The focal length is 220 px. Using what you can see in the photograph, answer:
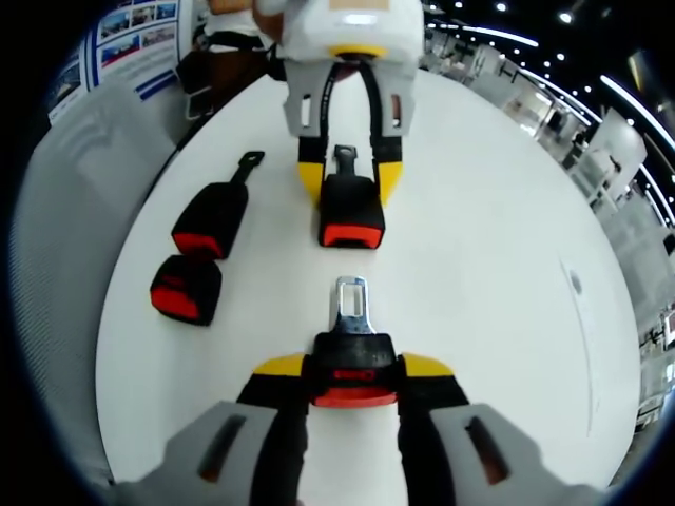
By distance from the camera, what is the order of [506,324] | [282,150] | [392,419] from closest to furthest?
1. [392,419]
2. [506,324]
3. [282,150]

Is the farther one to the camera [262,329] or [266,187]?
[266,187]

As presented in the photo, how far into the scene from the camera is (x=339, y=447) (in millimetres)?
106

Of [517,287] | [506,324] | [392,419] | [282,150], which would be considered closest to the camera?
[392,419]

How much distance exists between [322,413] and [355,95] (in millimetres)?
573

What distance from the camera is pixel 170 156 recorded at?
23.2 cm

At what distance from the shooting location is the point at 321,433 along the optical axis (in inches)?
4.34

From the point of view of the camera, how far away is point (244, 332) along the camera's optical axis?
140 millimetres

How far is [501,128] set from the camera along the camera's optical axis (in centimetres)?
55.7

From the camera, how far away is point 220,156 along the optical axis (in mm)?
242

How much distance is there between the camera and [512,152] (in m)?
0.422

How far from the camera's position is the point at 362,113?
0.356m

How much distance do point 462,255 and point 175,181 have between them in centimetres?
34.4

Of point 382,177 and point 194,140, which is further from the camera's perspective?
point 194,140

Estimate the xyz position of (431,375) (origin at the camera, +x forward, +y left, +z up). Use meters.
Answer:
(0.080, -0.037, -0.050)

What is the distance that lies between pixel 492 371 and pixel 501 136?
0.681 metres

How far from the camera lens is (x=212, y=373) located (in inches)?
4.71

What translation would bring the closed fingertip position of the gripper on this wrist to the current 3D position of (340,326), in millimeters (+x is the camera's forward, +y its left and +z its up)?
(12, 7, 18)

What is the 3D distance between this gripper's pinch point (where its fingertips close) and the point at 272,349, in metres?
0.054

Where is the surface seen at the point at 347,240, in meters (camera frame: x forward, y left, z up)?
(0.176, -0.002, 0.013)

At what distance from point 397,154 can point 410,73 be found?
0.067 meters

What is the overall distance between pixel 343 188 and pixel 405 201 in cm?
8.0

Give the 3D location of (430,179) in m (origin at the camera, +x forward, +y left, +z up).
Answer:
(0.262, -0.112, 0.101)

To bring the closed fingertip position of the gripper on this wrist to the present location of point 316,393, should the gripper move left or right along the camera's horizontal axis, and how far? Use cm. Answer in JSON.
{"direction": "left", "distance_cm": 1.9}

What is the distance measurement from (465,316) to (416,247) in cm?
7.8

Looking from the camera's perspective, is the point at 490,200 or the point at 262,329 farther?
the point at 490,200

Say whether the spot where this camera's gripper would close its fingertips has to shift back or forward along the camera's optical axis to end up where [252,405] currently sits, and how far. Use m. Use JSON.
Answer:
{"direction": "back", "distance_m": 0.066}
